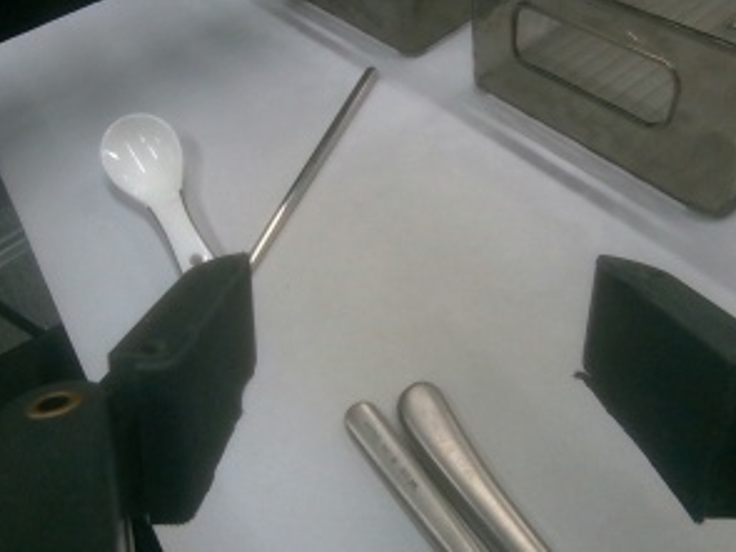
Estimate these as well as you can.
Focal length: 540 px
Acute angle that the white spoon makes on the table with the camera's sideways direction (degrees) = 60 degrees
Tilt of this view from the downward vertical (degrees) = 36 degrees
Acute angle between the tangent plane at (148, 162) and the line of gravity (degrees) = 76 degrees
